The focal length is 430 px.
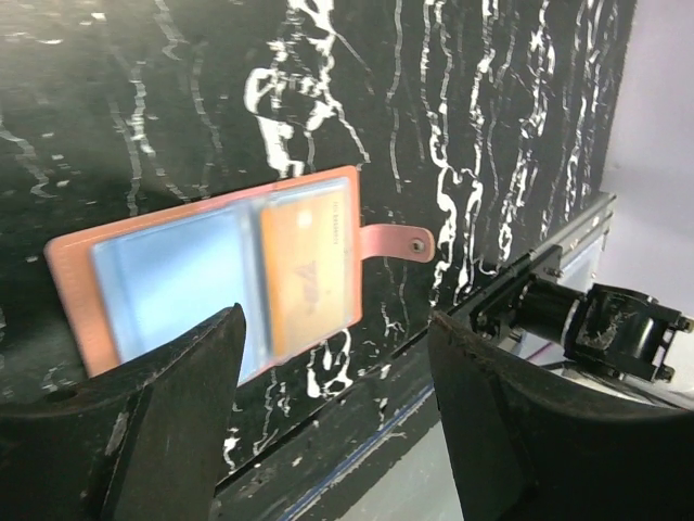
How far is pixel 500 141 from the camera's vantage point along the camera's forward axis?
14.26 inches

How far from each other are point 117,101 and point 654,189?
2.248ft

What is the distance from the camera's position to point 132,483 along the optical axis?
72 mm

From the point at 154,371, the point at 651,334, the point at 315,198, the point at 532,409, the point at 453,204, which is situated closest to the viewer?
the point at 532,409

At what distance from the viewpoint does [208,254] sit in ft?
0.629

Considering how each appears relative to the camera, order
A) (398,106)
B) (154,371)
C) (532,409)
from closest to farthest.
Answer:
1. (532,409)
2. (154,371)
3. (398,106)

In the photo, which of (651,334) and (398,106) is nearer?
(398,106)

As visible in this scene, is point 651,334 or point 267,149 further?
point 651,334

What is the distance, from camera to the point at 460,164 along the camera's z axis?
32.8cm

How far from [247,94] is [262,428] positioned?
0.623 ft

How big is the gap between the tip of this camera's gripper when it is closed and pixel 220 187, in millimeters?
88

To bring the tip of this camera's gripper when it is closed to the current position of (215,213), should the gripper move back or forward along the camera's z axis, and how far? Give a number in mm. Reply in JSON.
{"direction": "forward", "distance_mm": 39}

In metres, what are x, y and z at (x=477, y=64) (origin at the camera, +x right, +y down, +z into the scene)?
(0.101, -0.144, 0.307)

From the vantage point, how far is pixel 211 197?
194 mm

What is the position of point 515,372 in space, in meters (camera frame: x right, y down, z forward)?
(0.036, 0.023, 0.087)

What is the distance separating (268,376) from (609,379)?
0.327 meters

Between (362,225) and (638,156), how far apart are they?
0.530m

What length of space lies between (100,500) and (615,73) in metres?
0.638

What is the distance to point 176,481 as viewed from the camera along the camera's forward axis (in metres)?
0.090

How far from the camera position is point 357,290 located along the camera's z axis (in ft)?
0.904

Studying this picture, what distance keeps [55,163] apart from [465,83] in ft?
0.865

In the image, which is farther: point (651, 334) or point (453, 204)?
point (651, 334)

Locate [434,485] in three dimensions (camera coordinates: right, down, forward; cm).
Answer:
(10.8, 25.3, 48.1)

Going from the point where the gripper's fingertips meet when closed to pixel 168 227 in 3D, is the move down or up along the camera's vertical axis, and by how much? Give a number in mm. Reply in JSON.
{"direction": "up", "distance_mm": 34}

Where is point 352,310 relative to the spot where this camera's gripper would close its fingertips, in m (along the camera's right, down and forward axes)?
(0.011, 0.012, 0.126)

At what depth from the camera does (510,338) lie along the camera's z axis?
489 millimetres

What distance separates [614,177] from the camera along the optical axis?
623mm
